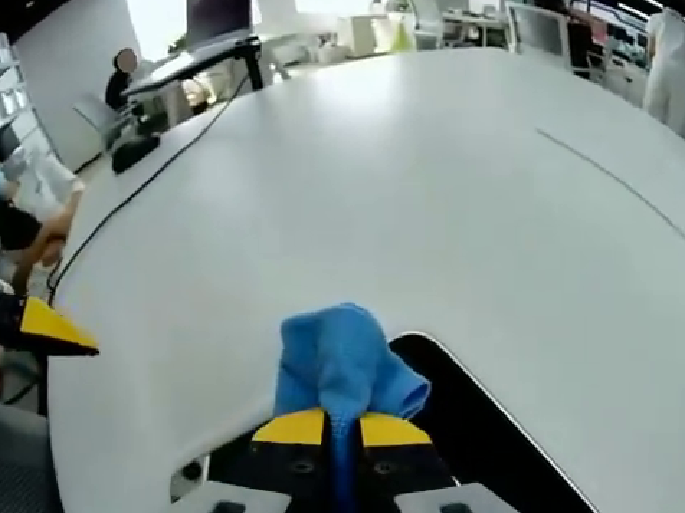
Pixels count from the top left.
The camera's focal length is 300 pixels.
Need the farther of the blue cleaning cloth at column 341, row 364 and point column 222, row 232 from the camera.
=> point column 222, row 232
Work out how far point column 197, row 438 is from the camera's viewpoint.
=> ~12.5 centimetres
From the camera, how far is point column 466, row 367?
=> ~13.7 centimetres
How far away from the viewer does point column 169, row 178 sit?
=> ~32.6 centimetres
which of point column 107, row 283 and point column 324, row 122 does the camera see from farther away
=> point column 324, row 122
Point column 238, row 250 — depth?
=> ~21.6 centimetres
